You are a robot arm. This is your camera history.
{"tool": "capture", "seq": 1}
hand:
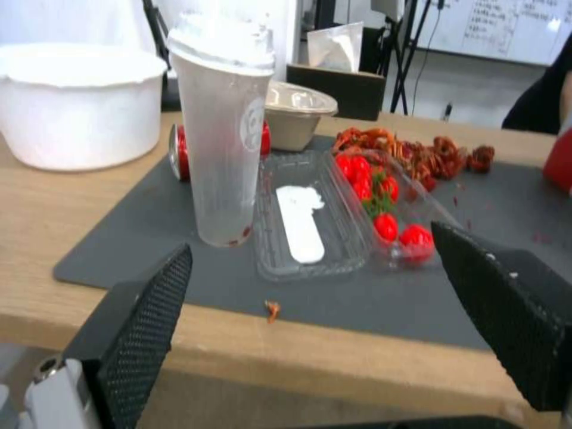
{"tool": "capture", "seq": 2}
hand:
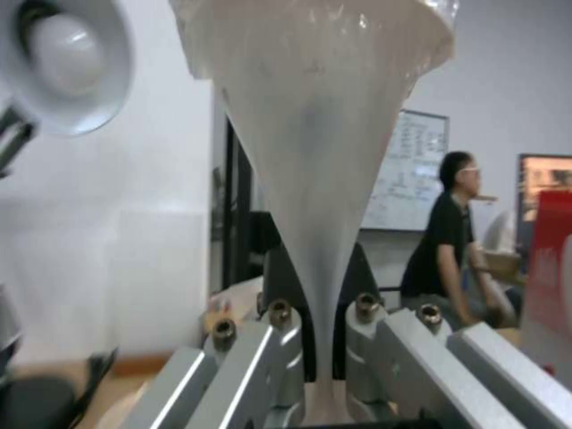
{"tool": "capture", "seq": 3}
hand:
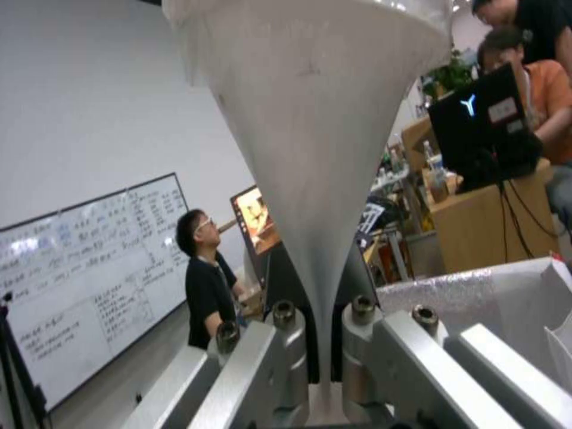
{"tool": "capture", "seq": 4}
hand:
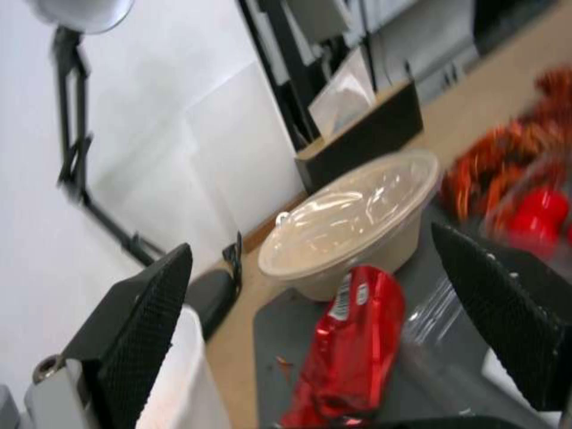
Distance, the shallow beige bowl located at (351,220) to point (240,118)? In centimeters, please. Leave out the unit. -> 27.0
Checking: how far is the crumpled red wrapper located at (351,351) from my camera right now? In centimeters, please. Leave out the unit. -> 22.2
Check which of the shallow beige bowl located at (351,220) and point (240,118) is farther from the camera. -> point (240,118)
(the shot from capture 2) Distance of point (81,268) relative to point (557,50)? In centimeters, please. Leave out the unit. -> 443.0
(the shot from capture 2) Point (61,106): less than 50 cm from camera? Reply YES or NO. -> YES
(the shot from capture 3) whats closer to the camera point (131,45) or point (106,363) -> point (106,363)
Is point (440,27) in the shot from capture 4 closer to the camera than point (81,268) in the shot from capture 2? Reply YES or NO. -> NO
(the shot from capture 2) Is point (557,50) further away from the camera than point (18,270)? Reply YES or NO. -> YES
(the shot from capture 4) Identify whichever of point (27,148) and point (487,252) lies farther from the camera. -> point (27,148)
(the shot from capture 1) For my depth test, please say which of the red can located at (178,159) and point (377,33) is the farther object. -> point (377,33)
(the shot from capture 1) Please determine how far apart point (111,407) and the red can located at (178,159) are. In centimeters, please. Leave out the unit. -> 31.1
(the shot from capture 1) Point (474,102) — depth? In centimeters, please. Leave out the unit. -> 273.8
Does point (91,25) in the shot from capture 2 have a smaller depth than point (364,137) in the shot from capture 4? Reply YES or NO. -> YES
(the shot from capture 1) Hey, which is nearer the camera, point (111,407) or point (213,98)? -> point (111,407)
